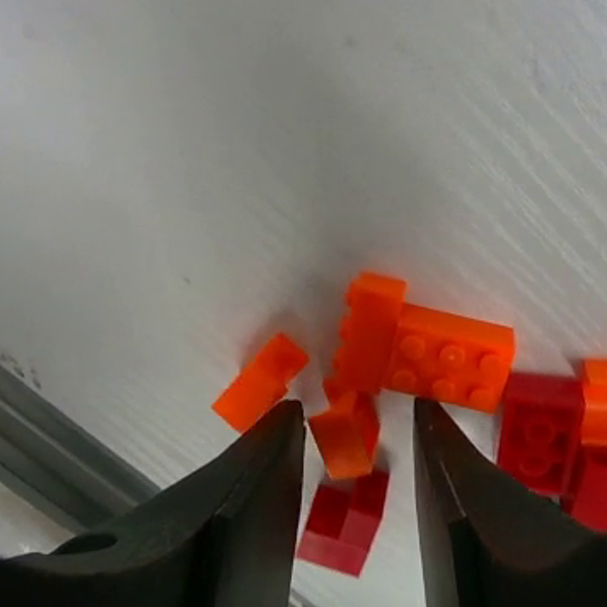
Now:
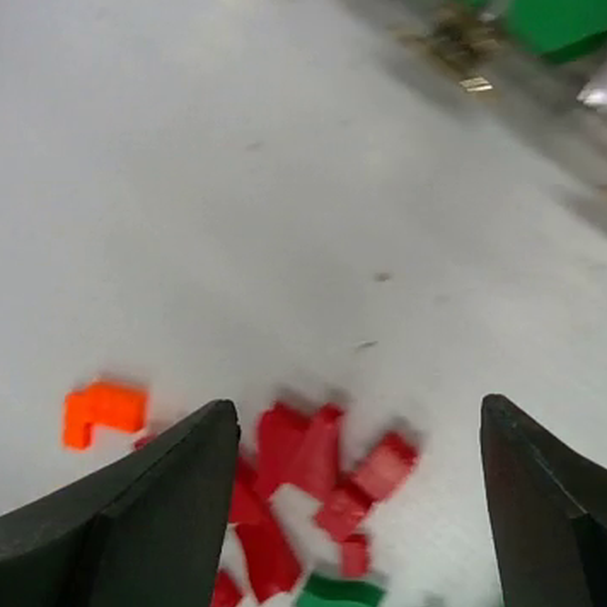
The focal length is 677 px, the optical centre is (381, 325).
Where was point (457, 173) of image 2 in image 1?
out of view
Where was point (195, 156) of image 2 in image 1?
out of view
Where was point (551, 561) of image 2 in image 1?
on the gripper
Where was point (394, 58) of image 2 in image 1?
out of view
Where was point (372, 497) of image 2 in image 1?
out of view
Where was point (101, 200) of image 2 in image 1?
out of view
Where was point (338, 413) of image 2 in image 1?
out of view
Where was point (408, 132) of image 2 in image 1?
out of view
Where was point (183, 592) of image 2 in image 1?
on the gripper
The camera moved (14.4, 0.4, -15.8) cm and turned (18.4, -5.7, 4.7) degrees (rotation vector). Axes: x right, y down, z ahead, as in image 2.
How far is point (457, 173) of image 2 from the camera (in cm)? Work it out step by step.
In image 1: out of view, so can't triangulate
Depth ≈ 24.6 cm
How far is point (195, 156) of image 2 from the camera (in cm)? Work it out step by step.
In image 1: out of view, so can't triangulate
Depth ≈ 26.5 cm
